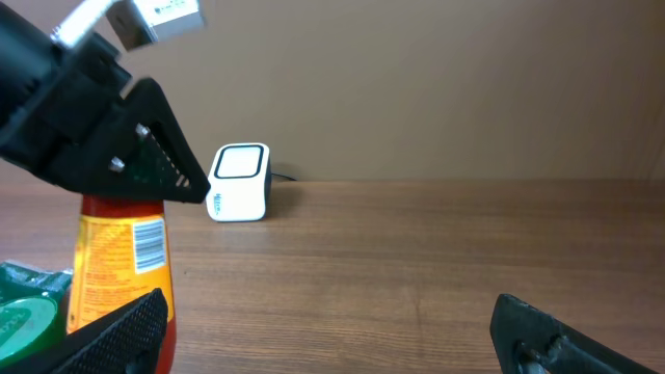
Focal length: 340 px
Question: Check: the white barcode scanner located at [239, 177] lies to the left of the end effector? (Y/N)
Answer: Y

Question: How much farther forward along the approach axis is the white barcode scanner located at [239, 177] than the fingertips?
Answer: 40 centimeters

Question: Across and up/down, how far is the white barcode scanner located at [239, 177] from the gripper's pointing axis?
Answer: 14 centimeters to the left, 13 centimeters down

